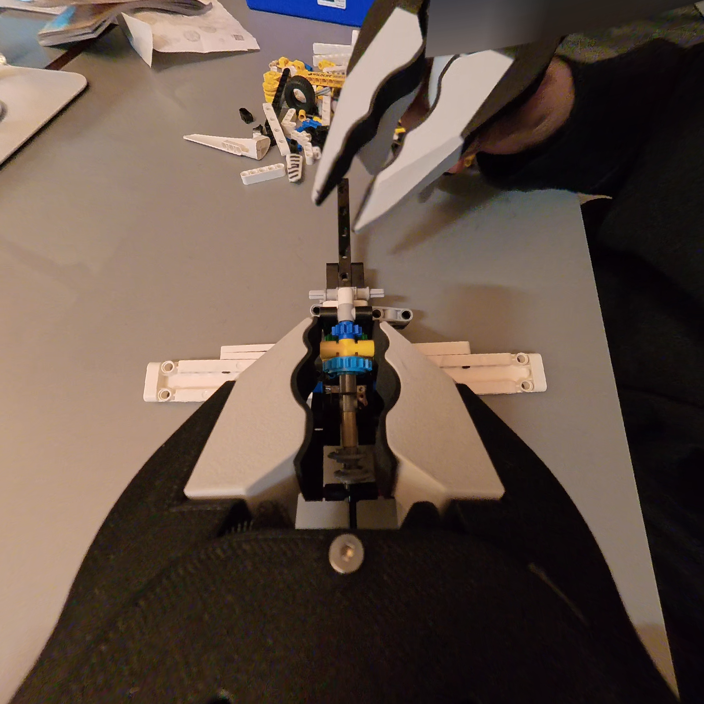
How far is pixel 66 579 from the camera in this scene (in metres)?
0.139

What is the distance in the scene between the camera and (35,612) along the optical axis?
0.134m

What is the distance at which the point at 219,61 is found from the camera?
1.191 ft

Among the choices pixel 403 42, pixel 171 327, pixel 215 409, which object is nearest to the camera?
pixel 215 409

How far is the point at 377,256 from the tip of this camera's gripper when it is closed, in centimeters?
9.9

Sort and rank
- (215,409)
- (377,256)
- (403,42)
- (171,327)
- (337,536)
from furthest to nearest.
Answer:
(377,256)
(171,327)
(403,42)
(215,409)
(337,536)

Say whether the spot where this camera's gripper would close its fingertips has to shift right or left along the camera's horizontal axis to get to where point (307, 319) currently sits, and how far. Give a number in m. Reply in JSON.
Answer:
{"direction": "left", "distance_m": 0.019}

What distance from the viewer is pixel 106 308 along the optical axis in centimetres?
20.6

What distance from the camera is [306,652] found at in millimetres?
40

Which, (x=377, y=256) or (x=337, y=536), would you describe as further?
(x=377, y=256)

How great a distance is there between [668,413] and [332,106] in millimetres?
380

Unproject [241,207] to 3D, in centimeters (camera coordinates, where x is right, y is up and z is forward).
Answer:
(-9.4, 12.3, 25.2)

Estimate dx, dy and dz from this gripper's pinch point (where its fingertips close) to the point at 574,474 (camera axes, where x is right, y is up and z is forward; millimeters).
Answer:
(122, -81, 9)

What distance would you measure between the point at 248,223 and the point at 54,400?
17.7cm

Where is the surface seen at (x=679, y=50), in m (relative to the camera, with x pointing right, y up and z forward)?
(0.233, 0.214, 0.210)

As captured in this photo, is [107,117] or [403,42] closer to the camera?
[403,42]

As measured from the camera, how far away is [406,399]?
88mm

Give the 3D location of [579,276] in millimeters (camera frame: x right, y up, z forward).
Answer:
(172, 57, 223)

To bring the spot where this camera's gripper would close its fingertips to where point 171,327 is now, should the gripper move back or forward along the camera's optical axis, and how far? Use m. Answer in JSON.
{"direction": "forward", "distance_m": 0.047}

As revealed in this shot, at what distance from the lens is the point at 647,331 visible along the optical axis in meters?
0.195

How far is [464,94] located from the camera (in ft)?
0.453

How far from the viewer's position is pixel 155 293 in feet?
0.695

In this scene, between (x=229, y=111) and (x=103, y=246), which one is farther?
(x=229, y=111)

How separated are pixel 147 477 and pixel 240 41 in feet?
1.724

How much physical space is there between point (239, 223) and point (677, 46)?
345 mm

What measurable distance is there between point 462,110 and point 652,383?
19.4cm

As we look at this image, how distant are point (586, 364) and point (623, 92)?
20.1cm
